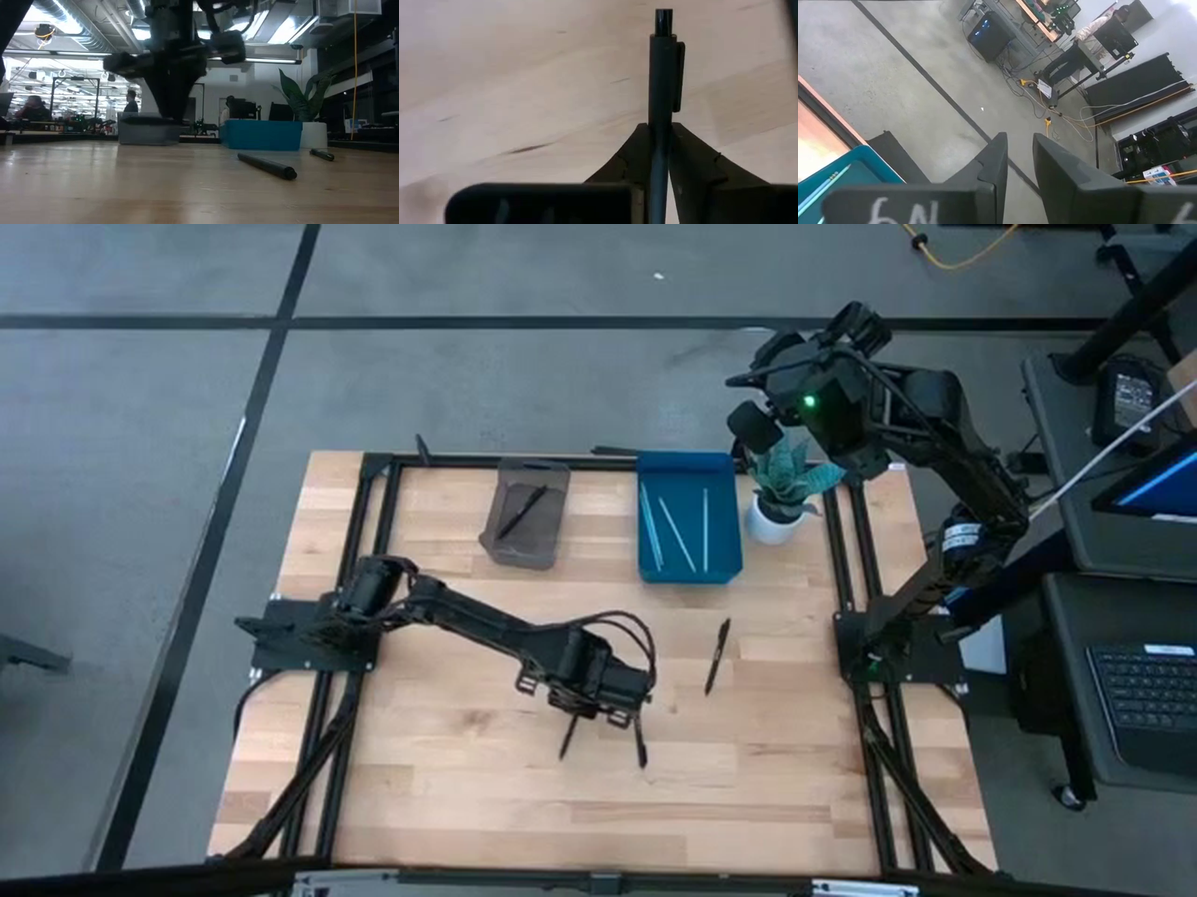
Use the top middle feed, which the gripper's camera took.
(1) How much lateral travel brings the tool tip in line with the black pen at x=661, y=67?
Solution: right by 2 mm
